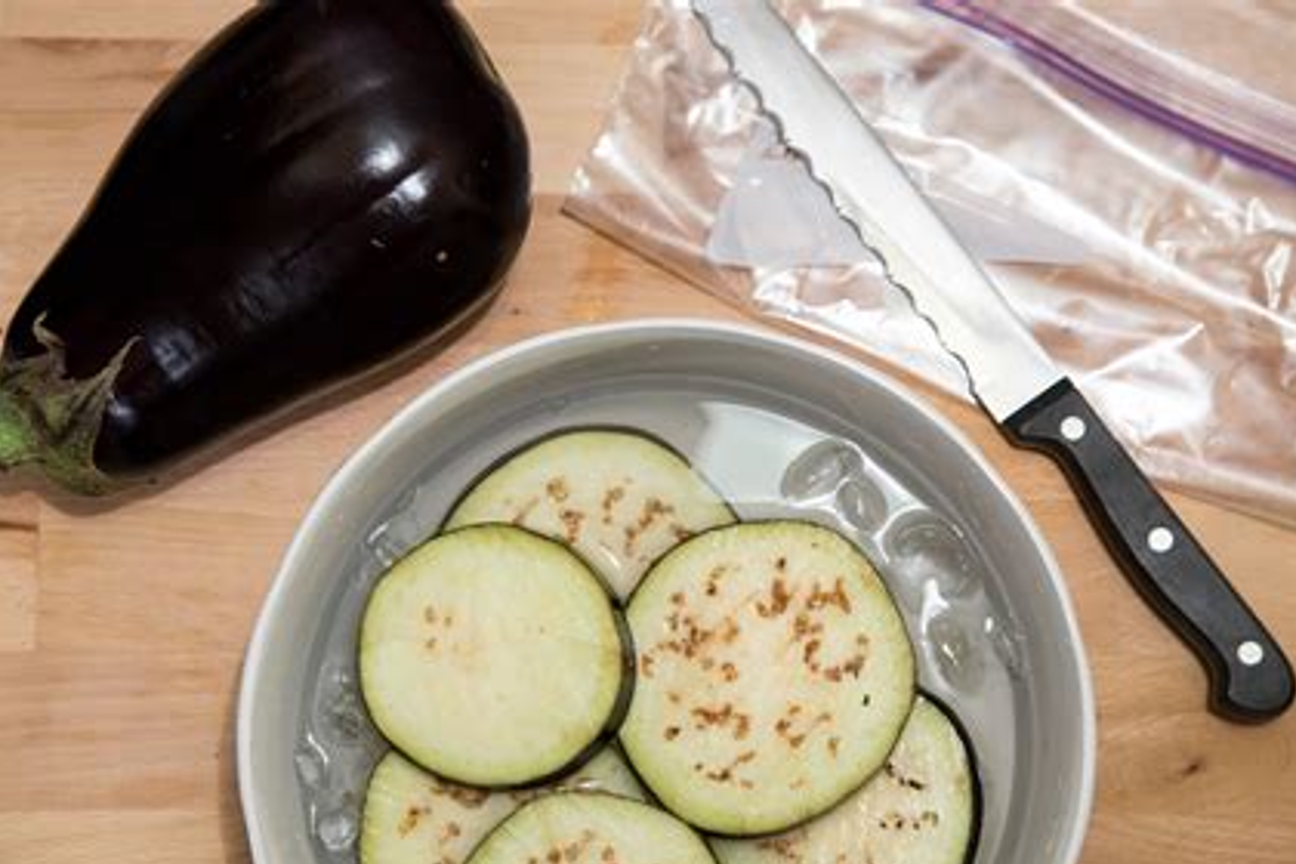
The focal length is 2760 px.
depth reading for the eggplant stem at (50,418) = 767mm.
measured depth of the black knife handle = 799mm.
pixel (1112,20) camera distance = 853mm.
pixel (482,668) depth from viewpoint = 755mm.
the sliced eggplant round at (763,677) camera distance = 758mm.
